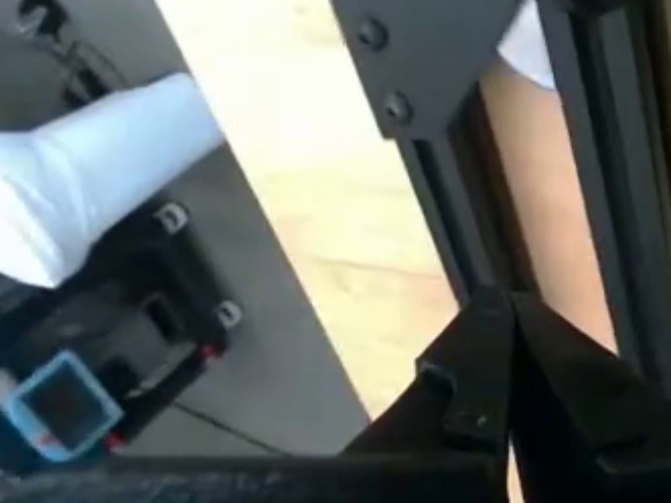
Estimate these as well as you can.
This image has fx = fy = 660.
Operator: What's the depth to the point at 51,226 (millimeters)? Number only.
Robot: 1493
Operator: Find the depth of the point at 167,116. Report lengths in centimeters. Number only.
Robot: 170.8
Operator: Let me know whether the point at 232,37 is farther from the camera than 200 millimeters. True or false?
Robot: True.
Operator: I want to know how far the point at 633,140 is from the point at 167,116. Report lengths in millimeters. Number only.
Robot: 1667
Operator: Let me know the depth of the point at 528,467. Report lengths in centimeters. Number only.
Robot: 8.8
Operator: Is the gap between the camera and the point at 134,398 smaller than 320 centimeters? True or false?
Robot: True.
